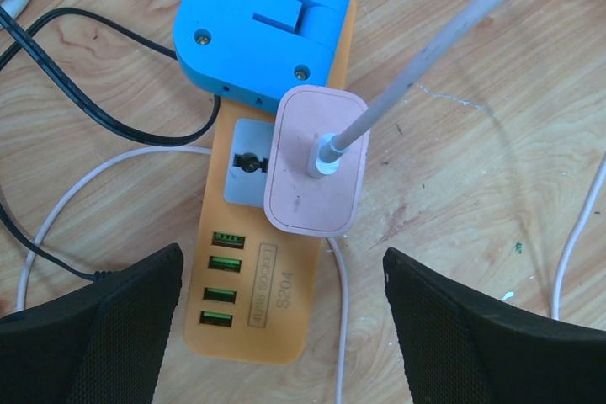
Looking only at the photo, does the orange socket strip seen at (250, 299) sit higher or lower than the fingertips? lower
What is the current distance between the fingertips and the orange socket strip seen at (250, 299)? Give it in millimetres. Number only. 23
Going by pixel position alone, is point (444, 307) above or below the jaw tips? below
